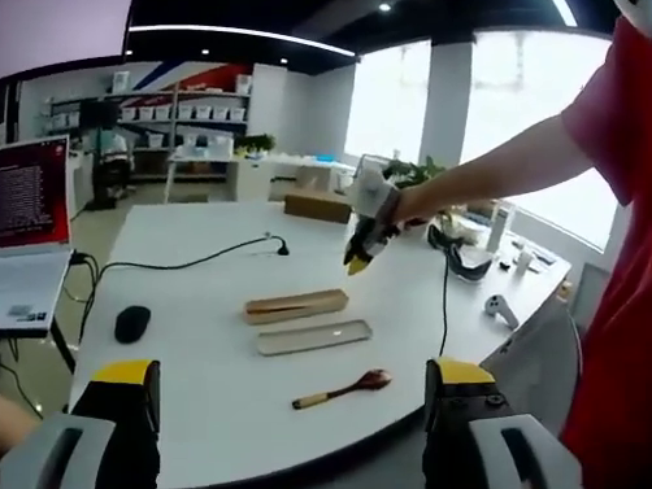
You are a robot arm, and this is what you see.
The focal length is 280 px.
What depth would a depth sensor at the camera report for pixel 409,94? (Unit: centimetres)
~329 centimetres
Checking: how far is pixel 409,94 from pixel 364,113? (Unit: centimetres)
~109 centimetres
From this vantage point, how far off is pixel 218,256? (Unit: centimetres)
~76 centimetres
How much distance lies between pixel 126,162 and pixel 218,256, point to point? (Unit: centimetres)
~452 centimetres
Report the point-to-point distance between pixel 395,49 and pixel 425,132. (Unit: centimetres)
~166 centimetres
Is pixel 364,113 further away from the camera than pixel 395,49?
yes
